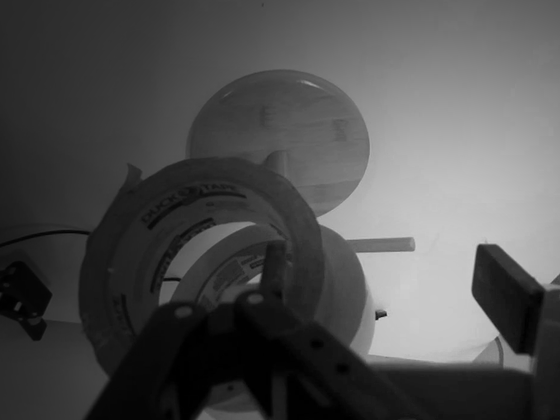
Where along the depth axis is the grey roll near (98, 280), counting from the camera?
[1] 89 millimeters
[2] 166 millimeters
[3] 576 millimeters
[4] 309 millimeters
2
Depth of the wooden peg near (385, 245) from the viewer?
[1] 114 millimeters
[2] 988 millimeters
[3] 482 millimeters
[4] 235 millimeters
3
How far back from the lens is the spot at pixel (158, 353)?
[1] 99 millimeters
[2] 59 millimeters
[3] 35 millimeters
1
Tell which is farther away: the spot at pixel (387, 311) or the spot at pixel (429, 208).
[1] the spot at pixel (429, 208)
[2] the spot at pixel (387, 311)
2
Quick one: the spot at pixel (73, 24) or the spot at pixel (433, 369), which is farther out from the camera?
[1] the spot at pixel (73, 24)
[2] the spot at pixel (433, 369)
1
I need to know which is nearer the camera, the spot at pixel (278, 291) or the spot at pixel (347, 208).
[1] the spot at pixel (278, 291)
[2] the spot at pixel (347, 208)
1
